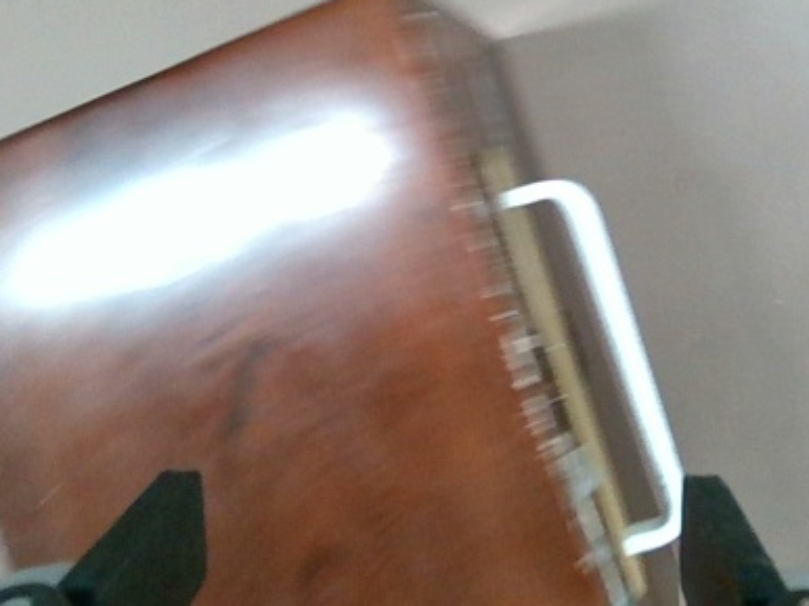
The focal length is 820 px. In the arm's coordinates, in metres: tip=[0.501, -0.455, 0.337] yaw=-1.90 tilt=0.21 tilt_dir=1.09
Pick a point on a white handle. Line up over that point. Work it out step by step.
White handle: pixel (577, 204)
Going straight down, the gripper lands at: (551, 346)
Gap right in the picture ~ 0.008 m
Gap up in the picture ~ 0.054 m
Picture right, in the arm's axes = (cos(yaw), sin(yaw)) = (cos(-1.90), sin(-1.90)) = (-0.323, -0.946)
Picture up, in the arm's axes = (-sin(yaw), cos(yaw)) = (0.946, -0.323)
Move = gap right * picture right + gap up * picture up = 0.008 * (-0.323, -0.946) + 0.054 * (0.946, -0.323) = (0.048, -0.025) m
Goal = tip + move = (0.501, -0.455) + (0.048, -0.025) = (0.549, -0.480) m
Distance to move = sqrt(0.048**2 + (-0.025)**2) = 0.054 m
Lined up already (within 0.02 m)? 0.054 >= 0.02, so no
